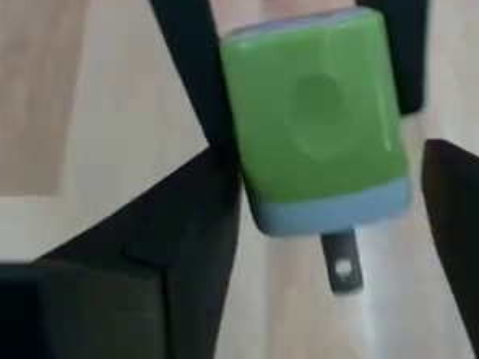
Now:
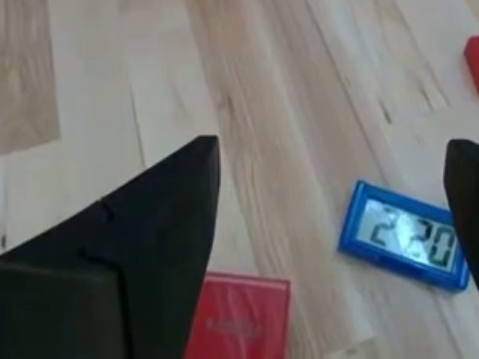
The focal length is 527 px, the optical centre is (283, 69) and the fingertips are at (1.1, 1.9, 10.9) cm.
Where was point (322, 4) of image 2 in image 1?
[433, 106]
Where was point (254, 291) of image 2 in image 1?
out of view
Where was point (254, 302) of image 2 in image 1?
out of view
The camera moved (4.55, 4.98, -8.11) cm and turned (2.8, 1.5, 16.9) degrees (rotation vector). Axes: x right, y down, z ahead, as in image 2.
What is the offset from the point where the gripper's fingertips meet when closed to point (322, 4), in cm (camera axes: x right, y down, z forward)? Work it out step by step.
In image 1: (433, 106)
Lens distortion: small
Corrected for the turn = (433, 106) rotated by (-2.8, -1.5, -16.9) degrees = (427, 88)
Shift in x = 427 - 322 = 105 px
Pixels from centre = 427 - 283 = 144 px
Depth = (focal length · move right - pixels from centre · move ahead) / shift = (527 · 4.55 - 144 · (-8.11)) / 105 = (2397.85 - (-1167.84)) / 105 = 3565.69 / 105 = 34.0 cm
Right of the camera = (x - centre x) · depth / focal length = (322 - 283) · 34.0 / 527 = 2.5 cm
Down from the camera = (y - centre y) · depth / focal length = (4 - 69) · 34.0 / 527 = -4.2 cm
Offset = (right, down, depth) - fingertips = (2.5, -4.2, 34.0) - (1.1, 1.9, 10.9) = (1.4, -6.1, 23.1) cm
Is that point where the fingertips would close? no
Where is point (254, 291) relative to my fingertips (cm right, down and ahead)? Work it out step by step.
In image 1: out of view, so can't triangulate
Depth by eye ≈ 22.6 cm
Right of the camera = (x - centre x) · depth / focal length = (254 - 283) · 22.6 / 527 = -1.2 cm
Down from the camera = (y - centre y) · depth / focal length = (291 - 69) · 22.6 / 527 = 9.5 cm
Offset = (right, down, depth) - fingertips = (-1.2, 9.5, 22.6) - (1.1, 1.9, 10.9) = (-2.3, 7.6, 11.7) cm
Is that point where the fingertips would close? no
